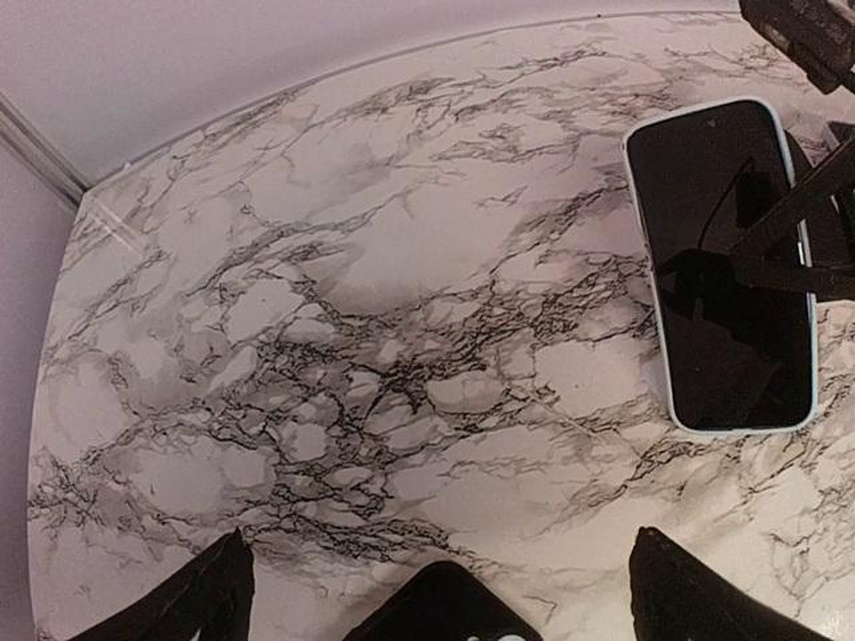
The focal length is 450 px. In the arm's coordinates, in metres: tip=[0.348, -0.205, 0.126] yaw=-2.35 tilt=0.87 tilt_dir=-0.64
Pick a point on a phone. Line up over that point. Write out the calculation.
Phone: at (708, 166)
Going straight down, the gripper lands at: (480, 541)
Offset right in the picture ~ 0.118 m
Offset up in the picture ~ 0.144 m
Picture right, in the arm's axes = (cos(yaw), sin(yaw)) = (cos(-2.35), sin(-2.35)) = (-0.703, -0.711)
Picture up, in the arm's axes = (-sin(yaw), cos(yaw)) = (0.711, -0.703)
Move = offset right * picture right + offset up * picture up = 0.118 * (-0.703, -0.711) + 0.144 * (0.711, -0.703) = (0.019, -0.185) m
New position = tip + move = (0.348, -0.205) + (0.019, -0.185) = (0.367, -0.390) m
Distance to move = sqrt(0.019**2 + (-0.185)**2) = 0.186 m
Lined up before moving (within 0.02 m)? 0.186 >= 0.02, so no
